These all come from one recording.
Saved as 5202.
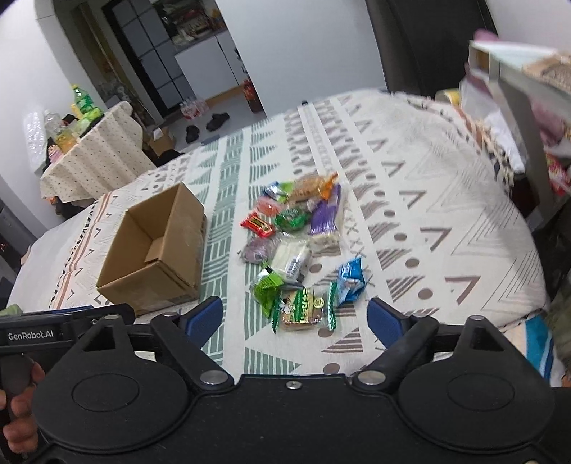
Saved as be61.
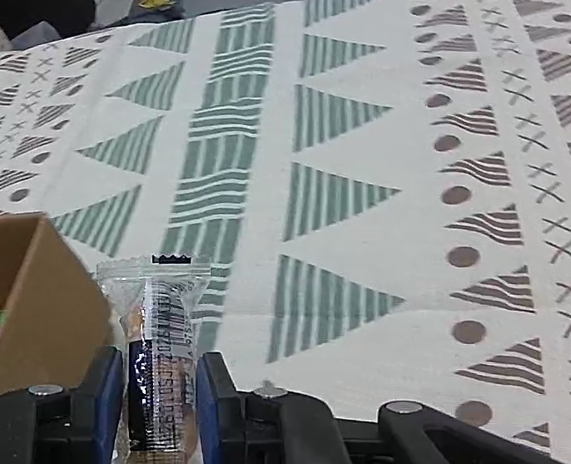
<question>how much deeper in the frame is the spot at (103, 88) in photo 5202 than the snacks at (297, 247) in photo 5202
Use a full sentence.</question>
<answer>Subtracting the depth of the snacks at (297, 247) in photo 5202 from that of the spot at (103, 88) in photo 5202 gives 195.0 centimeters.</answer>
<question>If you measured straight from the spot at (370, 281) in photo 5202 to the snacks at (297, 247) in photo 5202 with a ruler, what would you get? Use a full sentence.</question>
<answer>From the spot at (370, 281) in photo 5202 to the snacks at (297, 247) in photo 5202 it is 10.9 centimeters.</answer>
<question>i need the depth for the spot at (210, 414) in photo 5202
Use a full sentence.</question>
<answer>The camera sees the spot at (210, 414) in photo 5202 at a depth of 4.4 centimeters.</answer>
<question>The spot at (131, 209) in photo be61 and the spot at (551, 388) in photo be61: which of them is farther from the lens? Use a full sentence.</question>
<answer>Depth comparison of the spot at (131, 209) in photo be61 and the spot at (551, 388) in photo be61: the farther is the spot at (131, 209) in photo be61.</answer>
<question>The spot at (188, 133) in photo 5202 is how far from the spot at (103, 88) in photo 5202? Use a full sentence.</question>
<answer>The Euclidean distance from the spot at (103, 88) in photo 5202 to the spot at (188, 133) in photo 5202 measures 161.8 centimeters.</answer>
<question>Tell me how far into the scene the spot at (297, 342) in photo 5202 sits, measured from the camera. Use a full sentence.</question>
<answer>The spot at (297, 342) in photo 5202 appears at a camera distance of 30.0 centimeters.</answer>
